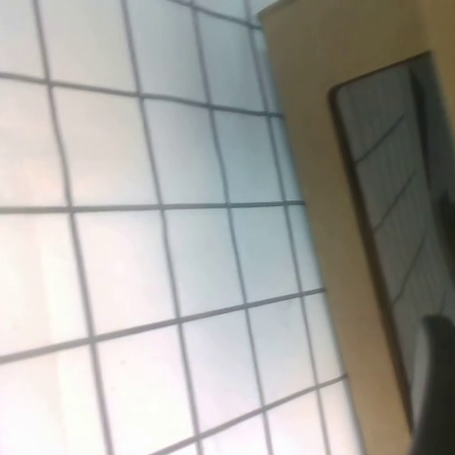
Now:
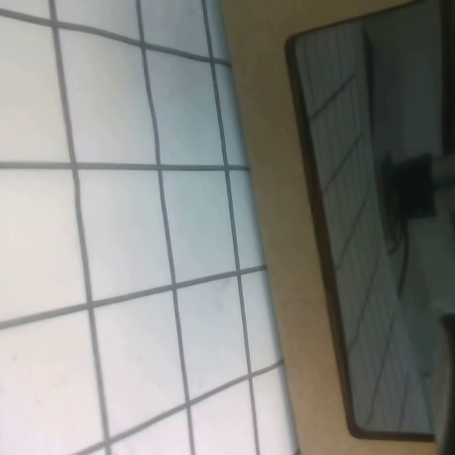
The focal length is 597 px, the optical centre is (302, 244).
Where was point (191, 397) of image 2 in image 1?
[266, 402]
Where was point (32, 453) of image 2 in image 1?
[138, 442]
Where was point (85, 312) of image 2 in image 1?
[176, 326]
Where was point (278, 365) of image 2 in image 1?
[342, 378]
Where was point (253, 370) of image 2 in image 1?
[320, 381]
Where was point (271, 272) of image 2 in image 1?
[330, 293]
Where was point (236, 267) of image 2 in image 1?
[298, 289]
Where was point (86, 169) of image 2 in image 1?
[170, 209]
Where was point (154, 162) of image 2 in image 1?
[223, 201]
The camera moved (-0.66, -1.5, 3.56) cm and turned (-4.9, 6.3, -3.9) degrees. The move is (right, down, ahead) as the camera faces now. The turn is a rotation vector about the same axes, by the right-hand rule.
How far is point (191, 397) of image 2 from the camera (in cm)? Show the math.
Match in image 1: (266, 402)
Lens distortion: small
With the camera's turn undone = (266, 402) rotated by (4.9, -6.3, 3.9) degrees = (192, 345)
Parallax in y = 345 - 397 = -52 px
Pixels from centre = 345 - 244 = 101 px
Depth = (focal length * move down - pixels from centre * move ahead) / parallax = (597 * (-1.5) - 101 * 3.56) / (-52) = (-895.5 - 359.56) / (-52) = -1255.06 / (-52) = 24.1 cm
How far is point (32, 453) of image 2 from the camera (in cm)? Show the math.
Match in image 1: (138, 442)
Lens distortion: small
With the camera's turn undone = (138, 442) rotated by (4.9, -6.3, 3.9) degrees = (58, 379)
Parallax in y = 379 - 453 = -74 px
Pixels from centre = 379 - 244 = 135 px
Depth = (focal length * move down - pixels from centre * move ahead) / parallax = (597 * (-1.5) - 135 * 3.56) / (-74) = (-895.5 - 480.6) / (-74) = -1376.1 / (-74) = 18.6 cm
